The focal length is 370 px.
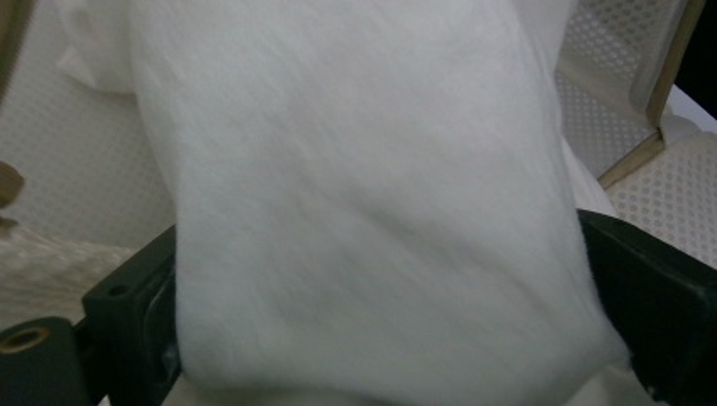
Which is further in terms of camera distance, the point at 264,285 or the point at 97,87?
the point at 97,87

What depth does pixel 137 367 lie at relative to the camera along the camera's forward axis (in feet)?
0.197

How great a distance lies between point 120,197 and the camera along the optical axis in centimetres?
14.6

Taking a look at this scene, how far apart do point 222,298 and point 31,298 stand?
82 mm

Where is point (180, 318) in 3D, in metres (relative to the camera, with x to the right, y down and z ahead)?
(-0.034, 0.022, 0.069)

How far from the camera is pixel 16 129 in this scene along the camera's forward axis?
5.67 inches

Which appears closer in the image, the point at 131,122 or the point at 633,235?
the point at 633,235

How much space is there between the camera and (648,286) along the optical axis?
68 mm

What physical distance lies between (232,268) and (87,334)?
0.025 metres

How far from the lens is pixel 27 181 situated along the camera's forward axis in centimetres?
13.8

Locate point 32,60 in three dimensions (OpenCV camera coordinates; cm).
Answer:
(-14.0, -6.2, 15.7)

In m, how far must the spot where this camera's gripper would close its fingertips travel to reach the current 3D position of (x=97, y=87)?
0.145

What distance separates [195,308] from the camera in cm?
6.9

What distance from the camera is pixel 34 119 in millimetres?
148

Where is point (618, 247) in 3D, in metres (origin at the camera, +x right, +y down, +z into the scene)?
(0.052, 0.009, 0.074)

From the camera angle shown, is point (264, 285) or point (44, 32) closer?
point (264, 285)

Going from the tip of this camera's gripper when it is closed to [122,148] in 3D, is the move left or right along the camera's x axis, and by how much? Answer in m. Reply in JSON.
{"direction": "left", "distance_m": 0.109}

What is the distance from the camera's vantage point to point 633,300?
0.231ft

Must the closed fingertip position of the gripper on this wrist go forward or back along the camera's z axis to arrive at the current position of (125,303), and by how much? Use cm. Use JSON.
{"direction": "back", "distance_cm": 5.4}

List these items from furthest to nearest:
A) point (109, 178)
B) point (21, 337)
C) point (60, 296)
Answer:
1. point (109, 178)
2. point (60, 296)
3. point (21, 337)

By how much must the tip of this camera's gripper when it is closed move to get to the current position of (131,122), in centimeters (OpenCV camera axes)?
(-10.9, -4.3, 4.5)

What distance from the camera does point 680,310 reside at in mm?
62

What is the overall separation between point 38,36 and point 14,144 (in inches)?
2.19

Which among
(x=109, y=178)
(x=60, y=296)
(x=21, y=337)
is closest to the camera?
(x=21, y=337)

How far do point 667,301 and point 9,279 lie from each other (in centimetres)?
16.9

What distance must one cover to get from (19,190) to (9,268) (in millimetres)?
37

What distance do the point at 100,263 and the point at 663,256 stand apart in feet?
0.501
